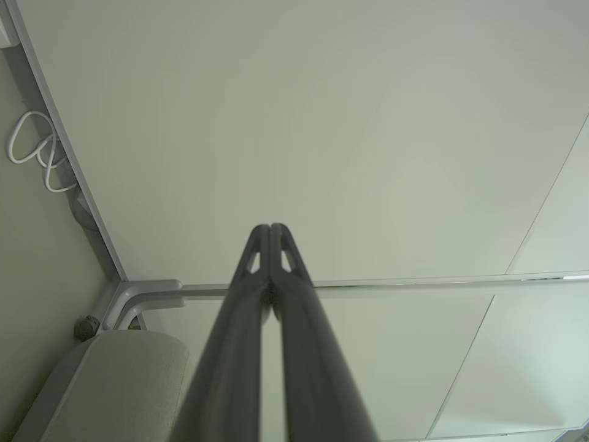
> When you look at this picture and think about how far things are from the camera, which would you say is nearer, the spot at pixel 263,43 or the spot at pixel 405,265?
the spot at pixel 263,43
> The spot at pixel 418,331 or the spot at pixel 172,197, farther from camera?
the spot at pixel 418,331
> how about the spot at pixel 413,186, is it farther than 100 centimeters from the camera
no
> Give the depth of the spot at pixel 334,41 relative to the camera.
57.4 centimeters
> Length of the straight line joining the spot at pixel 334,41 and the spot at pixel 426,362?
115.7 centimeters
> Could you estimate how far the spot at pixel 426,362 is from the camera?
117.6 centimeters
